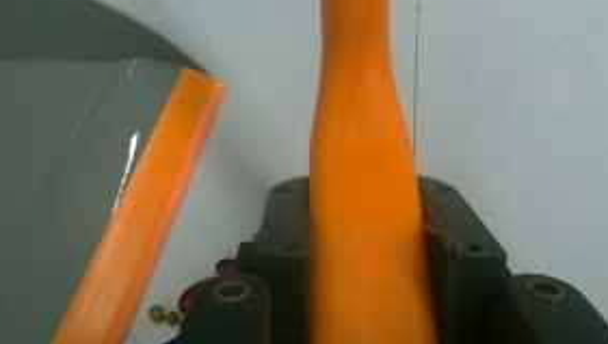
Operator: The lip at column 143, row 223 from the handle at column 364, row 213, distance?
A: 2.1 inches
B: 3.4 inches
C: 1.3 inches
Robot: B
Operator: The spot at column 258, row 208 from the spot at column 226, row 191, distance (inches)?
Robot: 0.5 inches.
Operator: The spot at column 85, row 169 from the spot at column 22, row 115, distance?
A: 2.5 inches
B: 0.7 inches
C: 5.0 inches
D: 1.3 inches
Robot: D
Operator: The spot at column 96, row 55 from the spot at column 239, row 42, distance?
A: 2.2 inches
B: 1.2 inches
C: 3.9 inches
Robot: A
